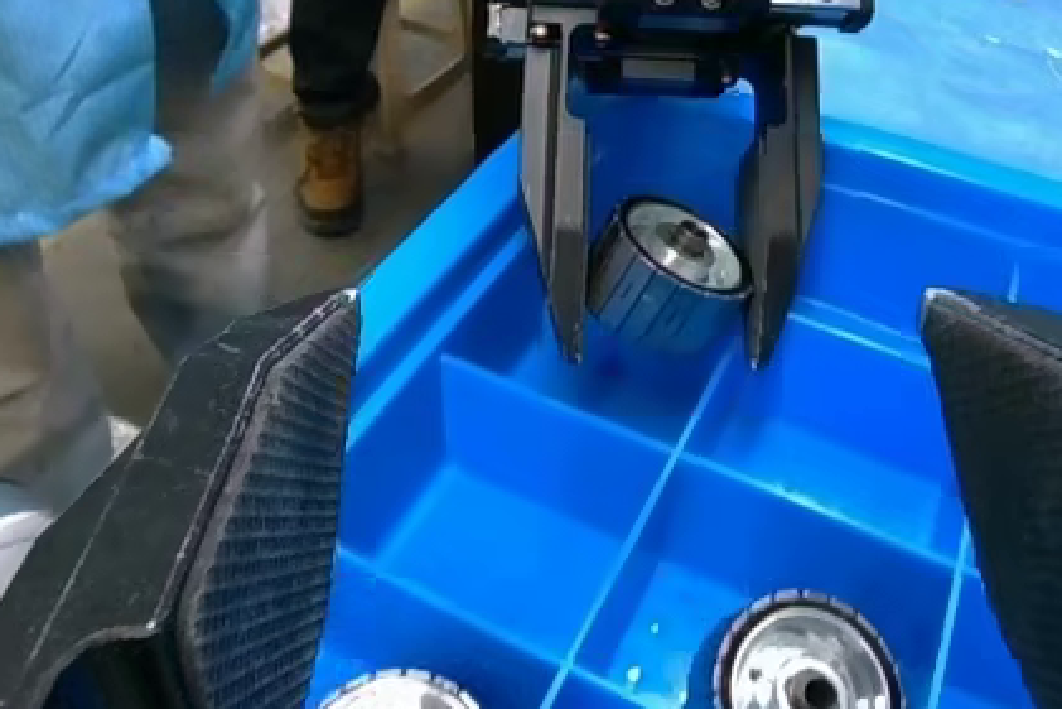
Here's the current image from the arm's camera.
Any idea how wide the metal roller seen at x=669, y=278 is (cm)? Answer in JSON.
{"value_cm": 3.5}

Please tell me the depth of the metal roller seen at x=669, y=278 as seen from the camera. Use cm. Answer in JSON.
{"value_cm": 21.6}

